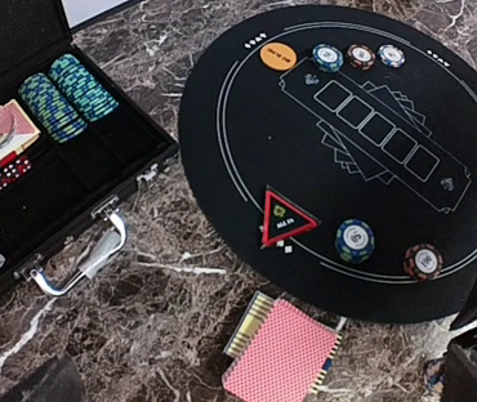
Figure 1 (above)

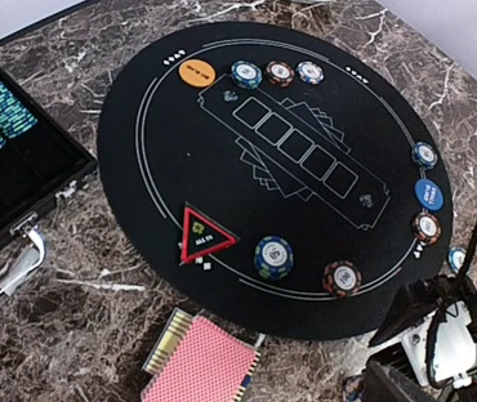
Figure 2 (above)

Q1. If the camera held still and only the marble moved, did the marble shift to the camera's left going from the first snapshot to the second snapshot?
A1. Yes.

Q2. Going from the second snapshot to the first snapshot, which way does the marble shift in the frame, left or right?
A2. Right.

